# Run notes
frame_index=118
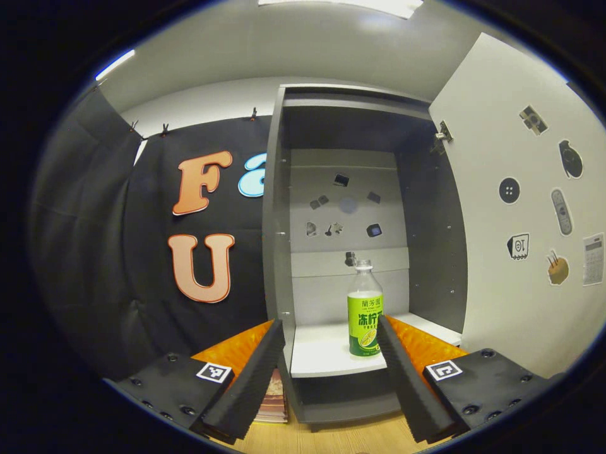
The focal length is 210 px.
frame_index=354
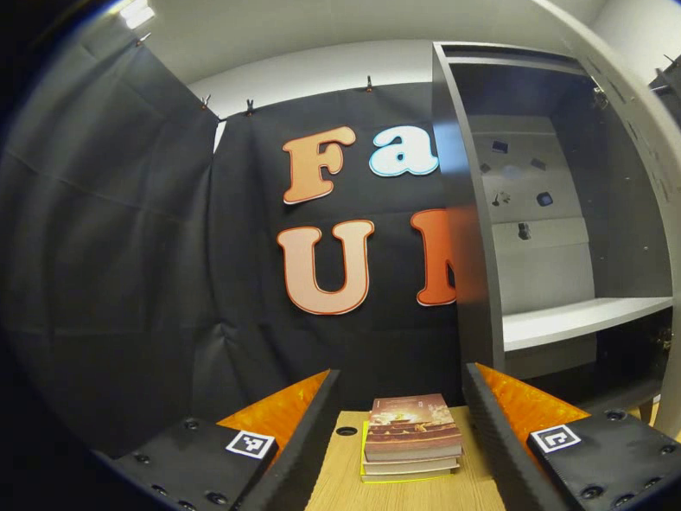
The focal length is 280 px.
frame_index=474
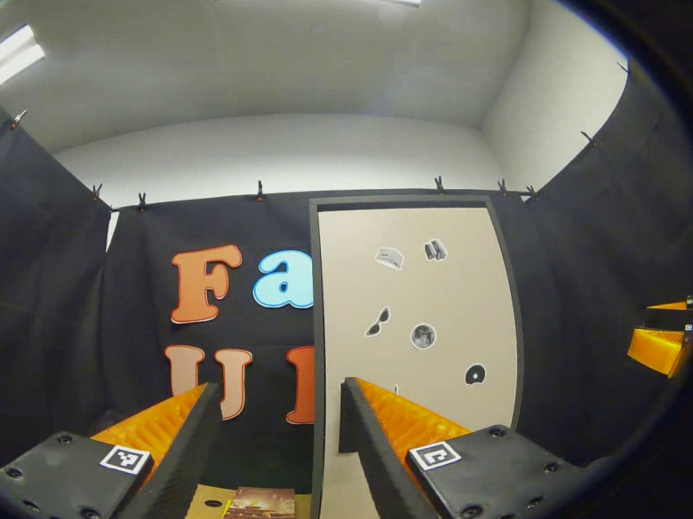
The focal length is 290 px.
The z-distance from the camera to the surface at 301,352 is 78.9 cm.
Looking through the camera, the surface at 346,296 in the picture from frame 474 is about 46.6 cm away.
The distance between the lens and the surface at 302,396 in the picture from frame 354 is 12.1 cm.
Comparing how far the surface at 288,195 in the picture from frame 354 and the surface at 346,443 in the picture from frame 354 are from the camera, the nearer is the surface at 346,443 in the picture from frame 354.
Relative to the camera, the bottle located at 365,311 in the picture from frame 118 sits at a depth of 28.2 cm.
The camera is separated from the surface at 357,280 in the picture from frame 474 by 47.9 cm.
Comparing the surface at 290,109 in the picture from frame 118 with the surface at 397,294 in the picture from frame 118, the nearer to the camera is the surface at 290,109 in the picture from frame 118.
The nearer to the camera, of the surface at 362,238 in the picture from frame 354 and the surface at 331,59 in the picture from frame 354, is the surface at 362,238 in the picture from frame 354.
